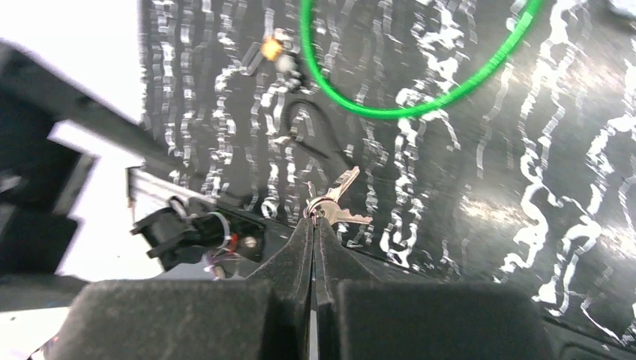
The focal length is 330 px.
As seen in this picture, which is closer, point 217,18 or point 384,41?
point 384,41

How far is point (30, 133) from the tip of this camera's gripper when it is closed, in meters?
0.177

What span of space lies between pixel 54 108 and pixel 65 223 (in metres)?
0.085

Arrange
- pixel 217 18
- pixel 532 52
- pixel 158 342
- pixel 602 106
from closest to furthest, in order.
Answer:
1. pixel 158 342
2. pixel 602 106
3. pixel 532 52
4. pixel 217 18

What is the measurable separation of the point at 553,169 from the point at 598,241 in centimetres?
7.6

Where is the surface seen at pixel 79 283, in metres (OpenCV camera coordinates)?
(-0.149, 0.063, 0.201)

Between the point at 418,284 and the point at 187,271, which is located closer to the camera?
the point at 418,284

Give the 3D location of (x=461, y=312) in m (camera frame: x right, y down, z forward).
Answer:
(0.014, 0.013, 0.032)

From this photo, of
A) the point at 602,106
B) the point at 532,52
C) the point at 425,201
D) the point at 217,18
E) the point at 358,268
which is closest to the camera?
the point at 358,268

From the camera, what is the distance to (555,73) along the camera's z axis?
302 mm

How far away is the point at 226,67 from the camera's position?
53.5 centimetres

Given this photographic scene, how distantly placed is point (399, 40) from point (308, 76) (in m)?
0.132

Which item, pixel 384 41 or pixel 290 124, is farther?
pixel 290 124

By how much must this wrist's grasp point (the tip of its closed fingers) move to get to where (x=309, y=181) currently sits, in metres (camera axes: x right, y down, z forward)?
(-0.011, -0.021, 0.325)

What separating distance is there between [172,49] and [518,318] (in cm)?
69.5

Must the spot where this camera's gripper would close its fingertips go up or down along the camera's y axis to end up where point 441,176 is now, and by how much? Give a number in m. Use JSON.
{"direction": "up", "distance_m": 0.027}

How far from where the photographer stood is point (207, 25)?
1.792 ft

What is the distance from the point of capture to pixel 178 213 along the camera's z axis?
49.6cm

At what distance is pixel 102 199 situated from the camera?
0.712 m

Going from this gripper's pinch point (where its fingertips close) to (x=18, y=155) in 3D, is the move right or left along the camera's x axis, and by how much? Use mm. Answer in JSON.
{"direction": "left", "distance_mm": 172}

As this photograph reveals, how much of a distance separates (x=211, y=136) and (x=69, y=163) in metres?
0.362

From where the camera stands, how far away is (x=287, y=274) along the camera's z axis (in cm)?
8.3

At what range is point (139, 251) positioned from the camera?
0.450 metres

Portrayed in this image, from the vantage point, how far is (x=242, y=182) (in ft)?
1.804

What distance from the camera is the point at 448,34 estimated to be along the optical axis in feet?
1.140

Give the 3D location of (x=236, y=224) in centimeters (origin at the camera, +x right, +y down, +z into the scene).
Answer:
(-14.2, 7.2, 56.4)

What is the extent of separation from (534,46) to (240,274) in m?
0.535
